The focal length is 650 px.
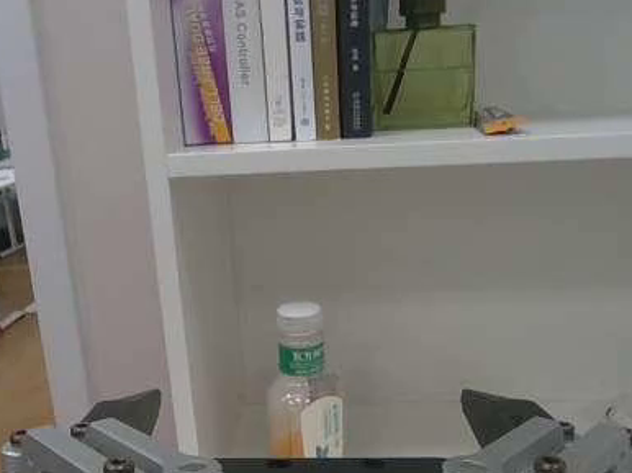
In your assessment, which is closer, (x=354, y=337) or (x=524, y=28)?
(x=524, y=28)

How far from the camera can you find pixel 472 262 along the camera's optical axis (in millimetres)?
755

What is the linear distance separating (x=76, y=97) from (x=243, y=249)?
262mm

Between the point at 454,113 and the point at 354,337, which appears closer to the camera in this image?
the point at 454,113

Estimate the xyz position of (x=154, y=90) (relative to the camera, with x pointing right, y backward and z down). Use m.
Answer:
(-0.123, -0.488, -0.111)

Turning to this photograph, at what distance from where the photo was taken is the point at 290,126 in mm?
543

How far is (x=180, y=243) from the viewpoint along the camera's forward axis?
53.2 cm

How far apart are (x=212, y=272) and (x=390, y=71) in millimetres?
260

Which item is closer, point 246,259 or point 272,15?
point 272,15

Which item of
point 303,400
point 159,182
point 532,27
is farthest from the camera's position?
point 532,27

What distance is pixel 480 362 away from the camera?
78.3 cm

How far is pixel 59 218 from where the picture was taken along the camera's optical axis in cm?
76.4

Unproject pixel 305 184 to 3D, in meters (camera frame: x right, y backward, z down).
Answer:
(-0.013, -0.740, -0.059)

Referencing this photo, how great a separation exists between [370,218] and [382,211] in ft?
0.049

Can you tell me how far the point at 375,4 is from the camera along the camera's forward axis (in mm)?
566

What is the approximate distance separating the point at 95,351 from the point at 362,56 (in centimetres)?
52.0

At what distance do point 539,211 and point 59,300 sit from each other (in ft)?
1.912

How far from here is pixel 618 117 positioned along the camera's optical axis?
63.4 cm

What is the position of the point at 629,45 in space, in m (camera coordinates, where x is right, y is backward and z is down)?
(0.324, -0.690, -0.198)

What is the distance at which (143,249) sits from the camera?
2.550ft

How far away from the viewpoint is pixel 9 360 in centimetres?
273.8

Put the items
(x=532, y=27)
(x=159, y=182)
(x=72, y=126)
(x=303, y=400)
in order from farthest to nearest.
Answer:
(x=72, y=126) → (x=532, y=27) → (x=303, y=400) → (x=159, y=182)

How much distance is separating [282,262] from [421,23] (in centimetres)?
31.6
